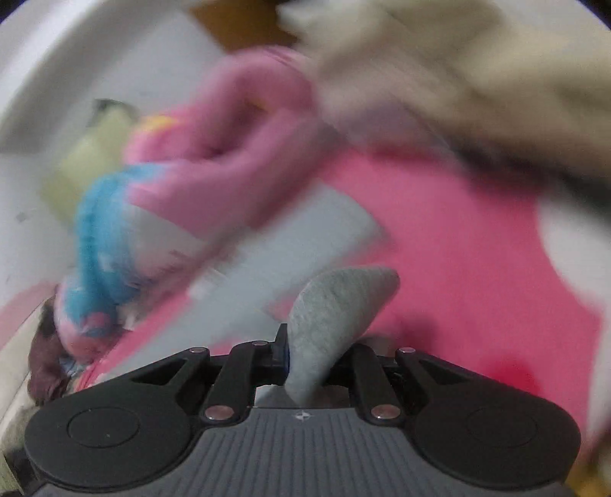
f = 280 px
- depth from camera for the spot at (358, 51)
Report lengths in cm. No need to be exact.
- 24 centimeters
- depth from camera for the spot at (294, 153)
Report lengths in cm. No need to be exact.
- 52 centimeters
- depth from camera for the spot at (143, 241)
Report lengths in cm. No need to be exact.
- 55 centimeters
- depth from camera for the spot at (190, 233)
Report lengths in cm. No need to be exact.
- 54 centimeters
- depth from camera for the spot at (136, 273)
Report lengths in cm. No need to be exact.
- 62 centimeters
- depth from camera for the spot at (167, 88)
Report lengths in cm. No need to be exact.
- 211 centimeters
